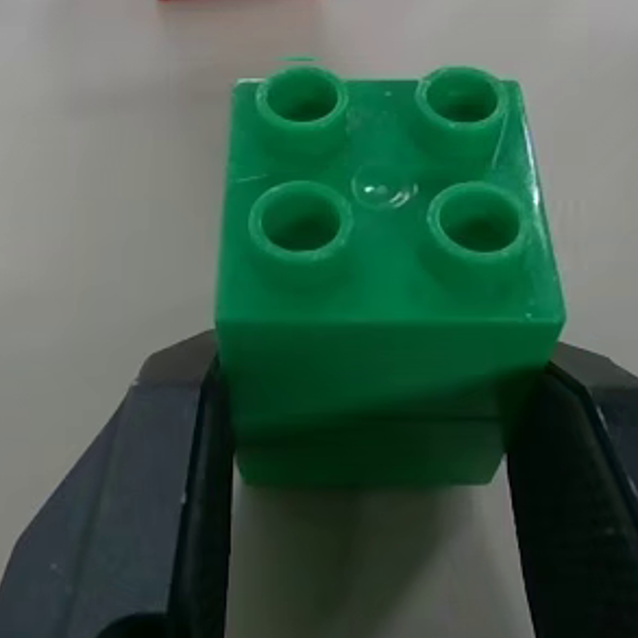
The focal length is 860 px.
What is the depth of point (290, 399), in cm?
9.2
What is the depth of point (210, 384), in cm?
8.4
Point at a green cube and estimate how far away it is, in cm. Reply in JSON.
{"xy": [388, 284], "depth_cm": 8.0}
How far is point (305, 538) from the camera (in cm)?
10.0
